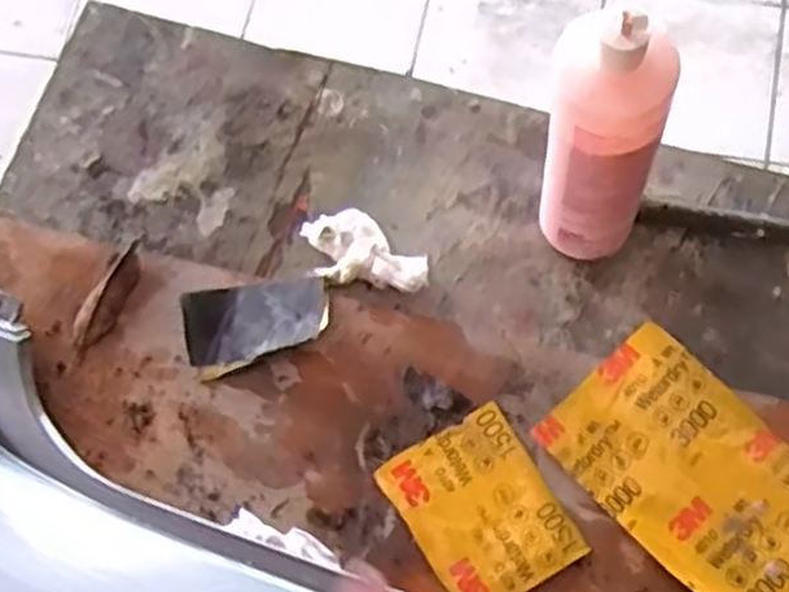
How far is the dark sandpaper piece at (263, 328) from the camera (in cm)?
73.1
